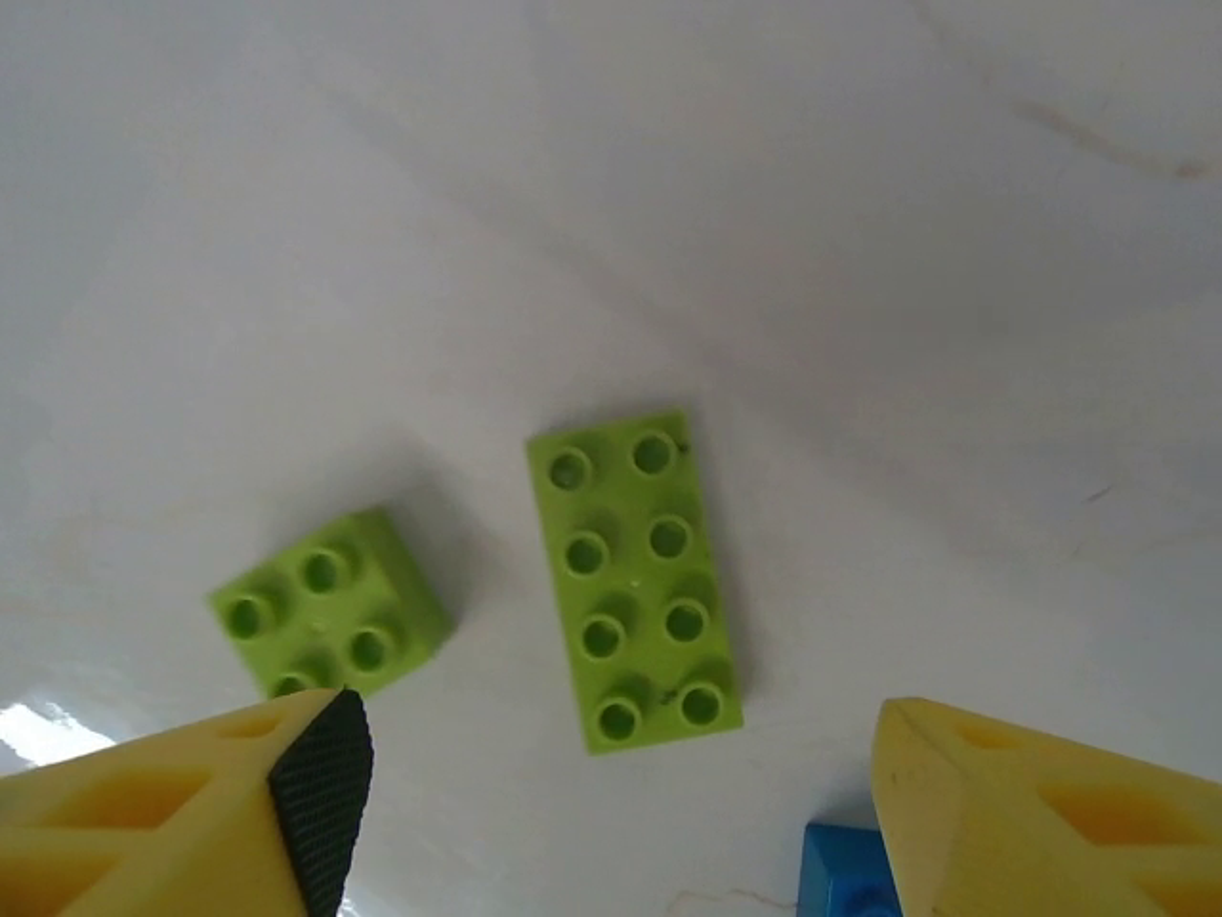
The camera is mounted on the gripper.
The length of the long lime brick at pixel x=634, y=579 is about 6.3cm.
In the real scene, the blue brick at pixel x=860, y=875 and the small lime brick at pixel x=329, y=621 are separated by 10.9cm, point to point.
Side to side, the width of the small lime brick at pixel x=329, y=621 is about 3.5cm.
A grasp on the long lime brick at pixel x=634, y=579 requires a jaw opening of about 3.1cm.
